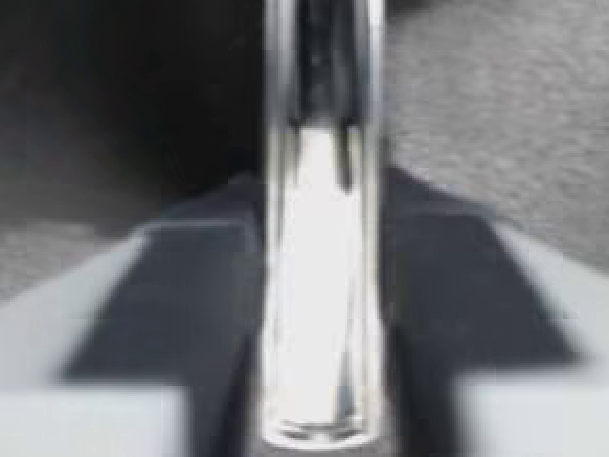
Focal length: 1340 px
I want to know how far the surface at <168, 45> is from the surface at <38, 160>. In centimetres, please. About 2.1 cm.
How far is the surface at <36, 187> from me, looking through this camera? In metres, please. About 0.157 m.
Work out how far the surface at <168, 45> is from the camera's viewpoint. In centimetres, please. About 15.0 cm.
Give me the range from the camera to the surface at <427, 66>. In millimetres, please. About 159 mm.
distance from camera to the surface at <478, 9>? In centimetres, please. About 15.5 cm.
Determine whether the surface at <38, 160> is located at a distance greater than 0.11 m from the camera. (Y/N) Y.
